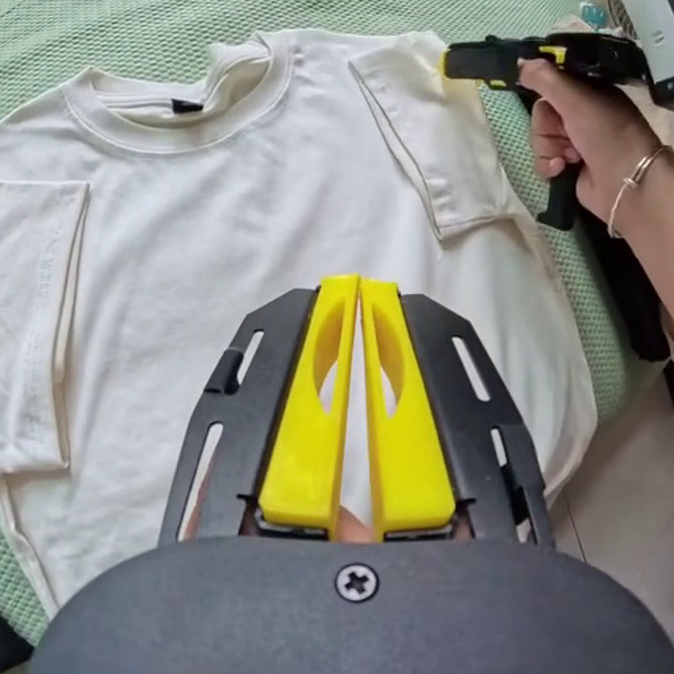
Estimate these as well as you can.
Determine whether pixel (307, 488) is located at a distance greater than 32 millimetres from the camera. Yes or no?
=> Yes.
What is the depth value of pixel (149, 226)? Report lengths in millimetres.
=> ~233 millimetres.
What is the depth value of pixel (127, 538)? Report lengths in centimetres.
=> ~20.8 centimetres.
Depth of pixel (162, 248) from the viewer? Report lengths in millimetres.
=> ~234 millimetres.
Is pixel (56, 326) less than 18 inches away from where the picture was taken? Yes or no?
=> Yes.
